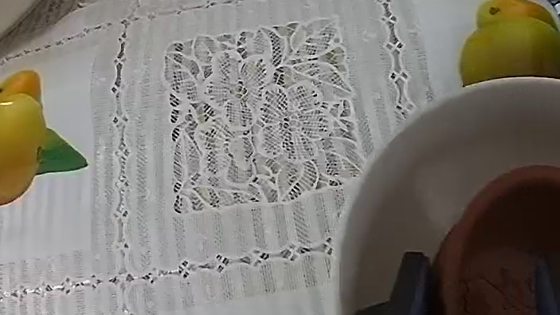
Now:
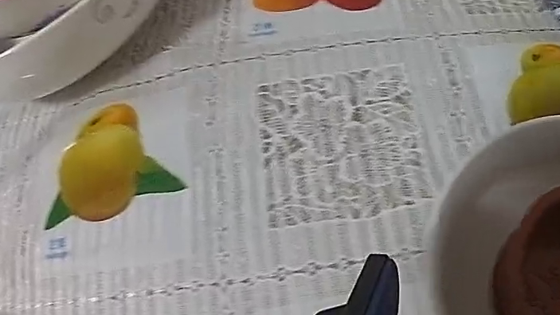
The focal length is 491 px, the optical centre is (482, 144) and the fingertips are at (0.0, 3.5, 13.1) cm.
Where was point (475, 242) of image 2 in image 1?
[407, 235]
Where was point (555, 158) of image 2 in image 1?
[511, 131]
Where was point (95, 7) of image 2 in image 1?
out of view
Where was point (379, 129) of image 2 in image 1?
[304, 93]
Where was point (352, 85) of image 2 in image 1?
[276, 42]
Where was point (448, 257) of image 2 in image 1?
[370, 253]
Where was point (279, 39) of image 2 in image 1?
out of view
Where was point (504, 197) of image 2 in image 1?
[447, 179]
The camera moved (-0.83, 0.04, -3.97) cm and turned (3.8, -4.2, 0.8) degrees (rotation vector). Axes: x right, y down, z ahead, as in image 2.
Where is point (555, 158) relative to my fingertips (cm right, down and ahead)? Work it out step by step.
In image 1: (511, 131)
Lens distortion: small
With the camera's turn undone = (511, 131) rotated by (-3.8, 4.2, -0.8) degrees = (547, 163)
Disparity in x = 547 - 555 = -8 px, too small to triangulate
Depth ≈ 18.9 cm
Right of the camera = (x - centre x) · depth / focal length = (555 - 482) · 18.9 / 491 = 2.8 cm
Down from the camera = (y - centre y) · depth / focal length = (158 - 144) · 18.9 / 491 = 0.5 cm
Offset = (right, down, depth) - fingertips = (2.8, 0.5, 18.9) - (0.0, 3.5, 13.1) = (2.8, -3.0, 5.8) cm
Would the fingertips close on that exact spot? no
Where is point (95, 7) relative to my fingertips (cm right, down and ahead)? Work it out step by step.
In image 1: out of view, so can't triangulate
Depth ≈ 17.5 cm
Right of the camera ≈ -18.6 cm
Down from the camera ≈ -6.6 cm
Offset = (right, down, depth) - fingertips = (-18.6, -6.6, 17.5) - (0.0, 3.5, 13.1) = (-18.6, -10.1, 4.4) cm
Would the fingertips close on that exact spot? no
